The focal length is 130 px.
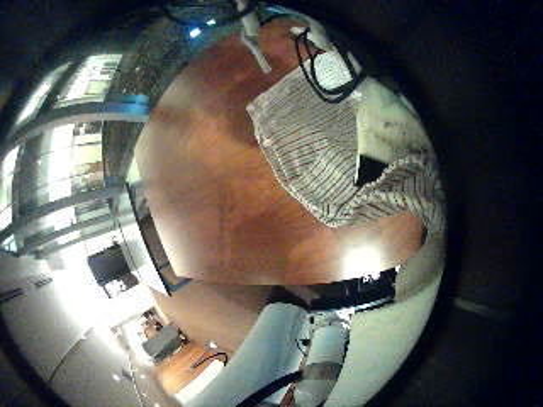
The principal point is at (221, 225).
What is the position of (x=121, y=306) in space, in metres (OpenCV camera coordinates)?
(-4.841, 3.932, 4.468)

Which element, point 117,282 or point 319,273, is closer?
point 319,273

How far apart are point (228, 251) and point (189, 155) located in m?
0.244

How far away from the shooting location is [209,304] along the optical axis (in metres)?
1.922

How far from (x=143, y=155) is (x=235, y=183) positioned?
0.435 meters

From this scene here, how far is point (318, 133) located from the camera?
0.096 meters

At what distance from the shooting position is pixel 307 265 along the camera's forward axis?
18.3 cm

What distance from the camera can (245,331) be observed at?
1584 mm

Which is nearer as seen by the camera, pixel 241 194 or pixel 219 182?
pixel 241 194

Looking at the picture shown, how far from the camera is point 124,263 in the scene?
4018mm

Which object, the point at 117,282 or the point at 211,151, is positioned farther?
the point at 117,282

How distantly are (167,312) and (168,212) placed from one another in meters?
5.768

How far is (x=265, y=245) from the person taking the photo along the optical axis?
22.2cm

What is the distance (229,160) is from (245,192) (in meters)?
0.067

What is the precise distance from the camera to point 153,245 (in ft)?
8.736

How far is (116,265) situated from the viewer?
12.337 ft

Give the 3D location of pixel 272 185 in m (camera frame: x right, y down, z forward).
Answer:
(0.081, -0.063, 0.186)

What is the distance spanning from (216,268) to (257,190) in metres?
0.224

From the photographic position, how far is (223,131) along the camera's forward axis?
205mm

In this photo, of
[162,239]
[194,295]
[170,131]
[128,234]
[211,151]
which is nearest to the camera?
[211,151]

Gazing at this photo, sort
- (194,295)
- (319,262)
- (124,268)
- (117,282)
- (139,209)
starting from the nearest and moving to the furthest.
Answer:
(319,262) < (139,209) < (194,295) < (124,268) < (117,282)

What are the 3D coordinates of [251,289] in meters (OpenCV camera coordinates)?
(0.333, 0.680, 1.250)
